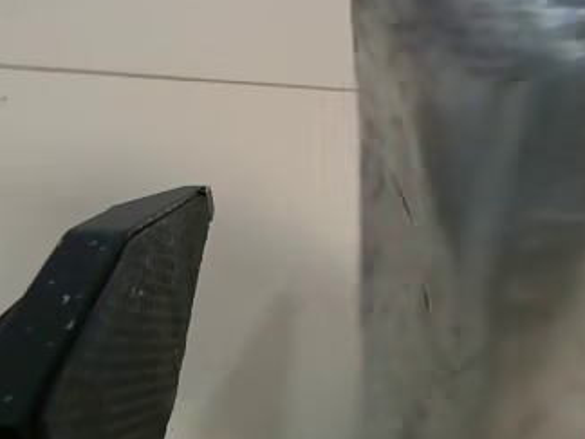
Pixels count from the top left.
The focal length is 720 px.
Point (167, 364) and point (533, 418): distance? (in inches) Approx. 1.6 in.
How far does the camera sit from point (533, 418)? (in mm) Approx. 74 mm.
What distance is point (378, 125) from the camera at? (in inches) Approx. 2.7 in.
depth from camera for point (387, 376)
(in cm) Approx. 8.6 cm.
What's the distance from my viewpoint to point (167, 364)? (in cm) Approx. 8.7 cm.
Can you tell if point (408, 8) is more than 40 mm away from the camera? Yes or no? Yes.
